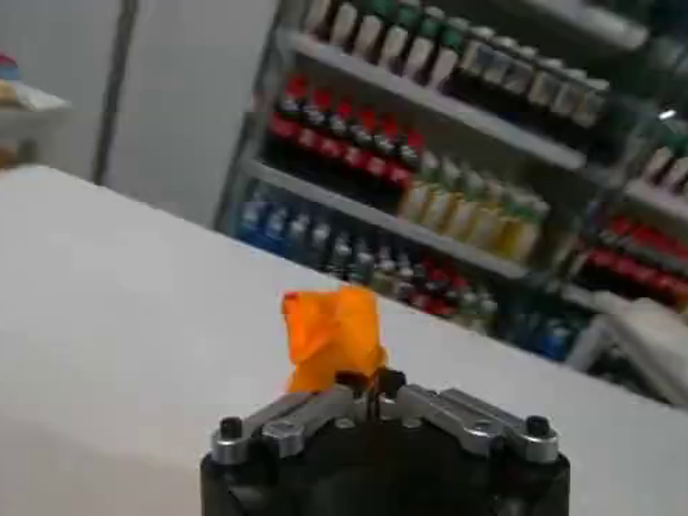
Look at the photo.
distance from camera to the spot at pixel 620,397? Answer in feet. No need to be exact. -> 2 ft
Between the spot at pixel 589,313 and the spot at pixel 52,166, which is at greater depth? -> The spot at pixel 52,166
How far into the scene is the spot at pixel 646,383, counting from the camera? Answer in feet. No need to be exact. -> 5 ft
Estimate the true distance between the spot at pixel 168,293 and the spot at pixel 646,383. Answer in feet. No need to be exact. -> 5 ft
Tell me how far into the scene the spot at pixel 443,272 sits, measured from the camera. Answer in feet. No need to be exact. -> 5 ft
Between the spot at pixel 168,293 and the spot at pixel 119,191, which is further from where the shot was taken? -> The spot at pixel 119,191
